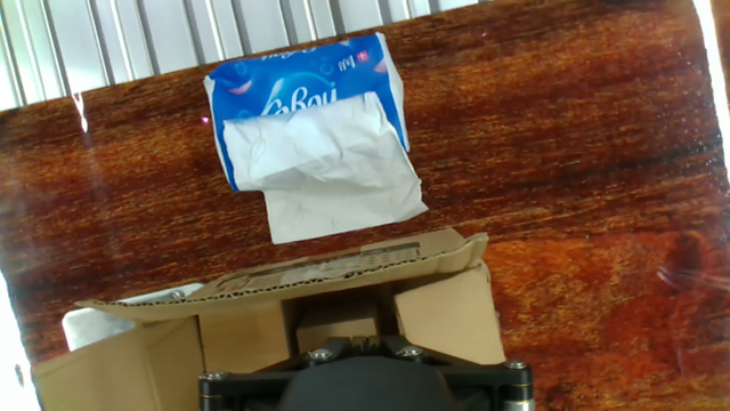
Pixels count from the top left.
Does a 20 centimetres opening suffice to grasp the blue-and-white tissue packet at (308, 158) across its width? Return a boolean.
true

